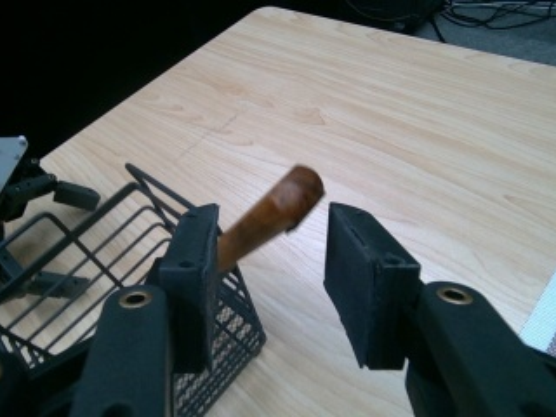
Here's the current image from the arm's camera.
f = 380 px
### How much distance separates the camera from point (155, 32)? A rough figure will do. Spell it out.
one thousand two hundred eighty-six millimetres

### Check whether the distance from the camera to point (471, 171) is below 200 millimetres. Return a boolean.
false

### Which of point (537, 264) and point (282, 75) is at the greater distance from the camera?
point (282, 75)

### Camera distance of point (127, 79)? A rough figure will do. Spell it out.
one thousand two hundred eighty-six millimetres

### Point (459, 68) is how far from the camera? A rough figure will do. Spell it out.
four hundred nineteen millimetres

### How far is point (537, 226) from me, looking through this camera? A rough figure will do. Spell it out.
two hundred ninety-two millimetres

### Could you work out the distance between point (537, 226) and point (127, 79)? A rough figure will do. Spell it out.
one thousand three hundred fourteen millimetres

